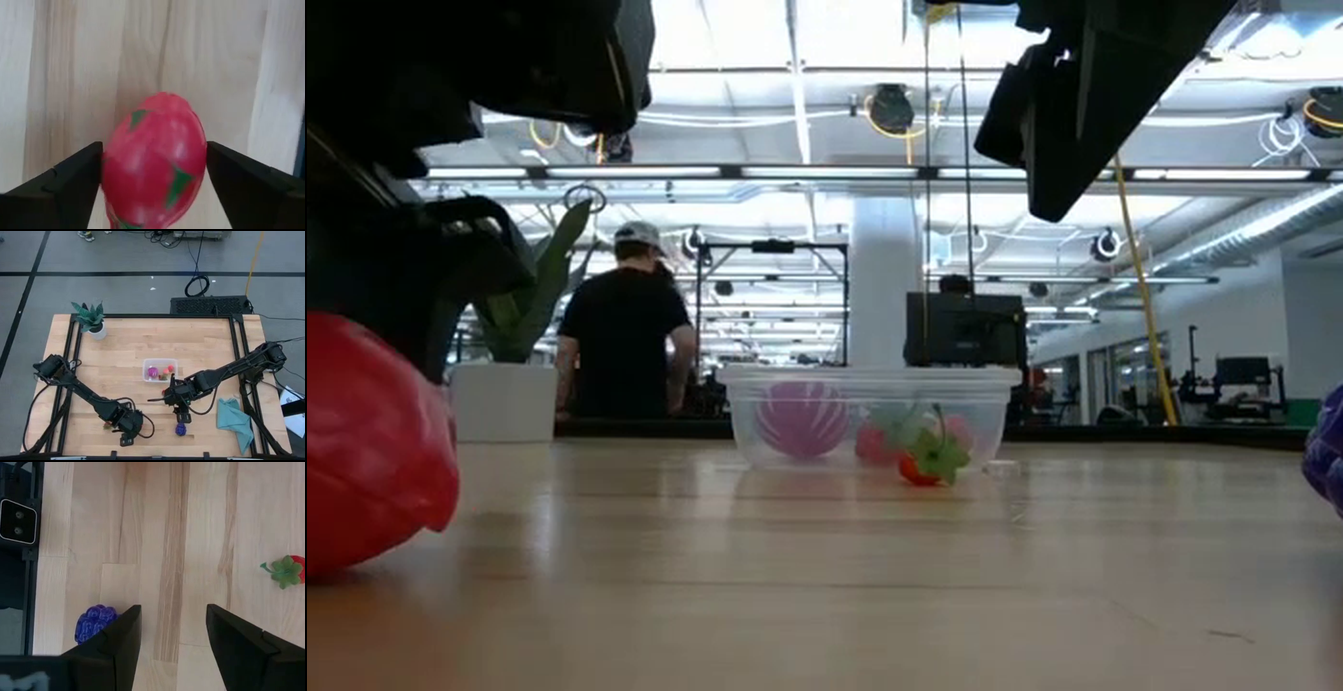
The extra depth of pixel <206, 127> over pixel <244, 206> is six centimetres.
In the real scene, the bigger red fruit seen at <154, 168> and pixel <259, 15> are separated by thirteen centimetres, point to point.
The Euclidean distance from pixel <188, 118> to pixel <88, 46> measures seven centimetres.
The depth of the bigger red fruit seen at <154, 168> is eight centimetres.
